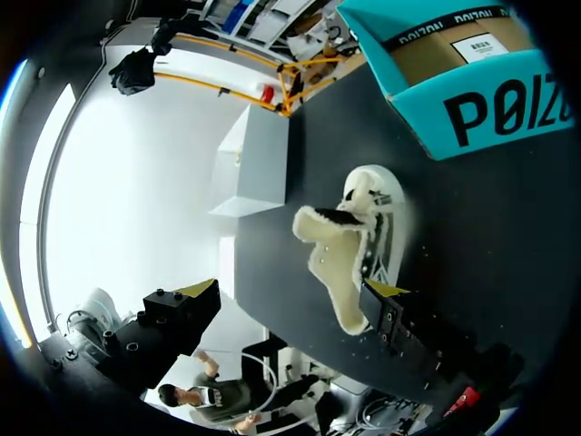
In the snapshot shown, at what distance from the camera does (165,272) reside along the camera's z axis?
1300 mm

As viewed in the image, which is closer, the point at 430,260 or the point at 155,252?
the point at 430,260

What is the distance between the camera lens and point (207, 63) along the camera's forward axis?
142.8 centimetres

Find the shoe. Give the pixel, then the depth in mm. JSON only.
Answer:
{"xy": [367, 239], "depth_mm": 206}

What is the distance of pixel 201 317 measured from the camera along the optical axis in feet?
0.266

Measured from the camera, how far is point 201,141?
154.3 cm

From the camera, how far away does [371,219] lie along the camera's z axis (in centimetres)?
22.1

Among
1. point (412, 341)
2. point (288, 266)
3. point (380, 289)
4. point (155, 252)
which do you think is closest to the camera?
point (412, 341)

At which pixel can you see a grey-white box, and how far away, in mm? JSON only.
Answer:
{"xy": [255, 159], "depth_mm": 490}

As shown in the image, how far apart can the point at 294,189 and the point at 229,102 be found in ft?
5.817

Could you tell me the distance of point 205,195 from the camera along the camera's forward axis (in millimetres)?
1555

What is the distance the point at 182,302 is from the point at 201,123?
1.904 metres

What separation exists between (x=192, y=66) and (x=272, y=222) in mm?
2120

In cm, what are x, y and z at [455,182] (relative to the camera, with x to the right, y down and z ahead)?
(21.9, -4.5, 18.4)

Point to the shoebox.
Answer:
(472, 101)

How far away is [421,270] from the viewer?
215 millimetres

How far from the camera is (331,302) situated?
34.5cm

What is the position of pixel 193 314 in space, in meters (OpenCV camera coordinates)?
(-0.046, 0.047, 0.073)

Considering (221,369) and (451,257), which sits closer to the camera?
(451,257)

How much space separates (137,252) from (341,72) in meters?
2.445
